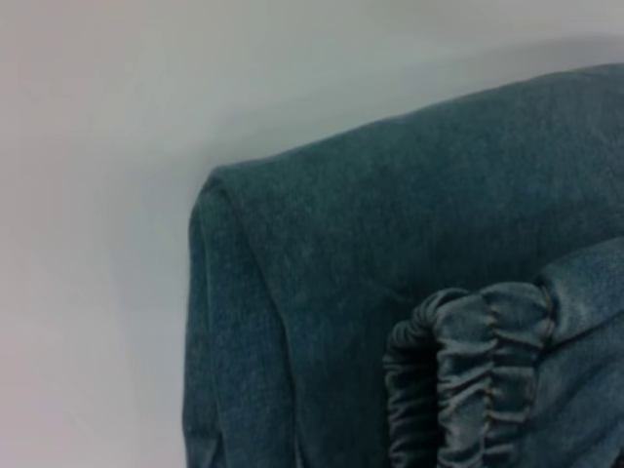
- How far from the camera would you say pixel [61, 227] is, in centimeters? Just the number.
= 17.3
- Is pixel [59, 73] in excess of 7 cm from the lens? Reply YES or NO.
= YES
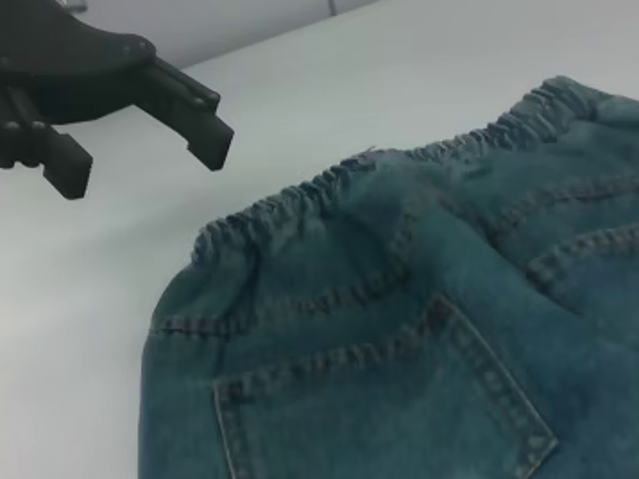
- How far from the camera would you say the cloth near [471, 428] is, in centimeters? Just the number.
= 42.3
- Is pixel [144, 233] in excess of 100 cm from the lens? Reply YES or NO.
= NO
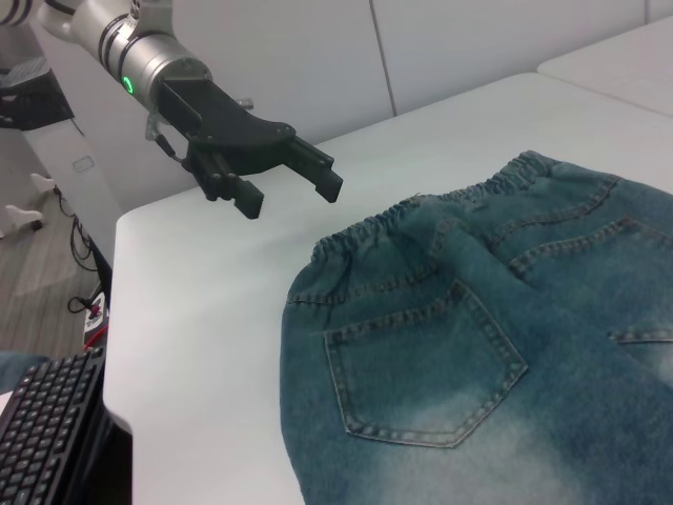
- How far from the camera would you say the waist near [421, 216] is, in centimeters? Just the number.
= 53.9
- Is pixel [380, 40] in excess of 200 cm from the lens? Reply YES or NO.
= NO
